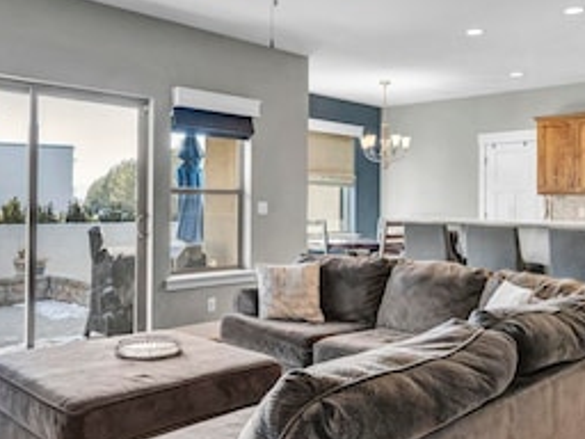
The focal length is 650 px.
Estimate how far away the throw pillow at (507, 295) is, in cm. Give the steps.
Edge pixels: (484, 301), (534, 296)
Physical size ≈ 24.7 cm
Size in the image = √((534 − 484)² + (301 − 296)²) = 50 px
Distance = focal length × physical size ÷ size in the image = 650 × 24.7 ÷ 50 = 321.1 cm
